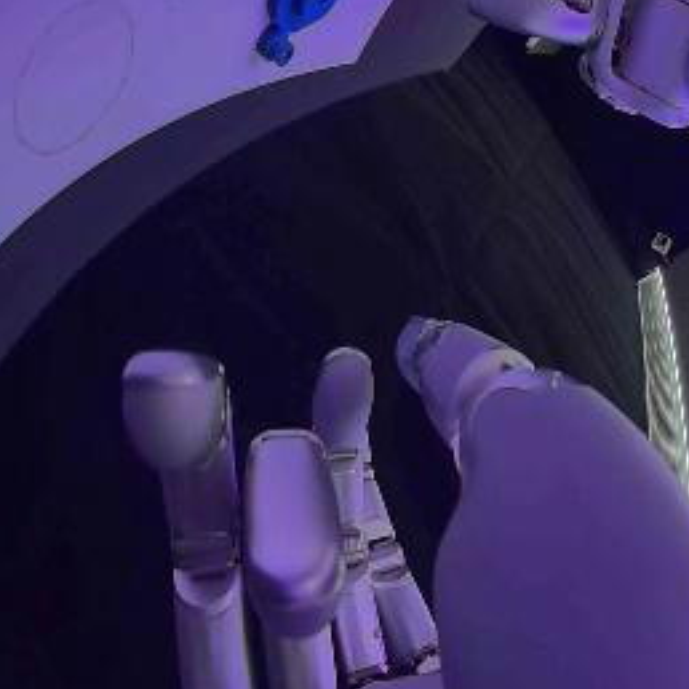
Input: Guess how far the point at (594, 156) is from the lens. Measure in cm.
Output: approximately 218.2 cm
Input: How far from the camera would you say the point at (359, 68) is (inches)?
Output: approximately 16.7 in
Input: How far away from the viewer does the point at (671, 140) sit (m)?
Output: approximately 1.737 m
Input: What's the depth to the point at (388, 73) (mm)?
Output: approximately 502 mm
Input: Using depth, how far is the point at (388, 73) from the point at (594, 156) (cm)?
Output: approximately 253.7 cm
